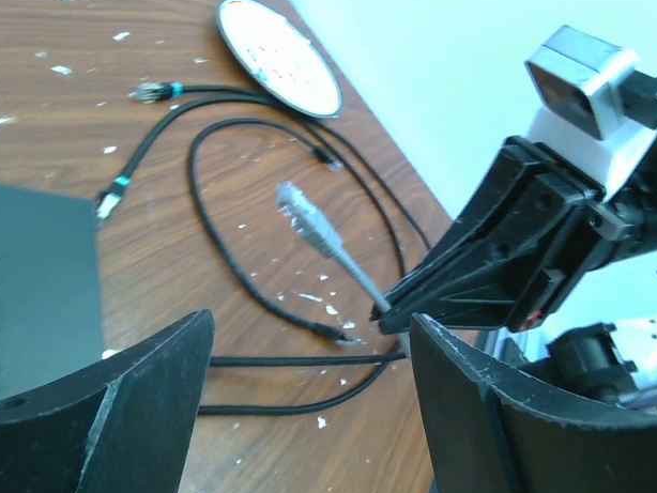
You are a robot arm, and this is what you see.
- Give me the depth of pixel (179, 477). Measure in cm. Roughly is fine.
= 12
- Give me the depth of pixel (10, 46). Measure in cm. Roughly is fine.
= 31
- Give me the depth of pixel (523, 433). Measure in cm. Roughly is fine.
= 6
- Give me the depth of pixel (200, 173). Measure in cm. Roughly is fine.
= 37
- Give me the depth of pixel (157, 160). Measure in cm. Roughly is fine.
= 35
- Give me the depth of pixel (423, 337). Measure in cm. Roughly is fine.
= 13
